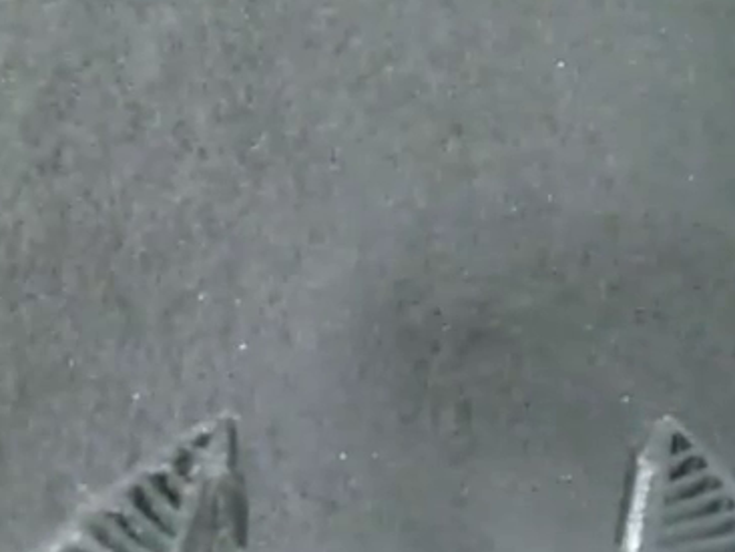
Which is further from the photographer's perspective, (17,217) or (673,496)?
(17,217)

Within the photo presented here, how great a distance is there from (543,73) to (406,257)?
4.1 centimetres

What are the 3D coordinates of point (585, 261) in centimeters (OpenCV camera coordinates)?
(3.8, -0.2, 16.2)

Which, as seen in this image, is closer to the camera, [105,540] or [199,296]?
[105,540]

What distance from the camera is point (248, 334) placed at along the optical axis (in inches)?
6.31

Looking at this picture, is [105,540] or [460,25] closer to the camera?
[105,540]

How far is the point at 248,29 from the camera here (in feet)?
0.548

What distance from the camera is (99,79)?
0.166 metres

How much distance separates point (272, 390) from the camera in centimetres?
15.9

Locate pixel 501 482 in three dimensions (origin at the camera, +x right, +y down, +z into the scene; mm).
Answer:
(23, 36, 157)

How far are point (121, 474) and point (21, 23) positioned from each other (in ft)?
0.276

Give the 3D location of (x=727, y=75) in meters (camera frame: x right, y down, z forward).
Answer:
(0.063, -0.035, 0.166)

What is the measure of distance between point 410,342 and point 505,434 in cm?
2.3

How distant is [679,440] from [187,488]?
63 mm

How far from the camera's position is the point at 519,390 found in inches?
6.26

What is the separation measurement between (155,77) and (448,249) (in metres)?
0.061

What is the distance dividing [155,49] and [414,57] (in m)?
0.047

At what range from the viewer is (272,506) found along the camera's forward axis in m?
0.156

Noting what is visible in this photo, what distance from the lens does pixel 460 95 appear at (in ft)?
0.543

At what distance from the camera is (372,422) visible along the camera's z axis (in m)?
0.158

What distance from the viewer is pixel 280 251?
0.162 metres
